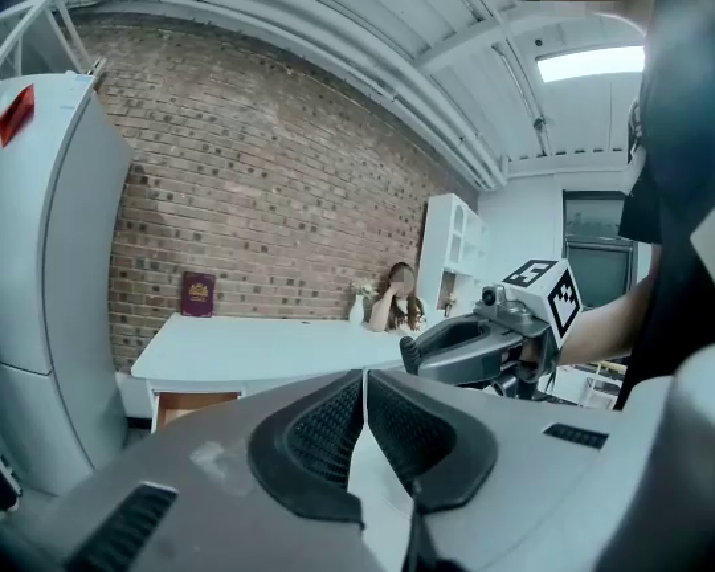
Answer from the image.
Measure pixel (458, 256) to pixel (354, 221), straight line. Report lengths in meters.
around 1.00 m
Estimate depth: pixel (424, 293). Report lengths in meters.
around 1.66 m
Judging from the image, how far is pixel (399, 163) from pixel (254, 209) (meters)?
around 1.25 m
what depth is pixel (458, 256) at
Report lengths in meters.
around 1.67 m
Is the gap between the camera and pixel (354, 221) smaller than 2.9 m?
yep
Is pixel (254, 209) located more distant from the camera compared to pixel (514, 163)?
nope
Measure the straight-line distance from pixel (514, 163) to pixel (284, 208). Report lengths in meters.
around 2.94 m
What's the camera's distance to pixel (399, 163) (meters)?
around 1.52 m
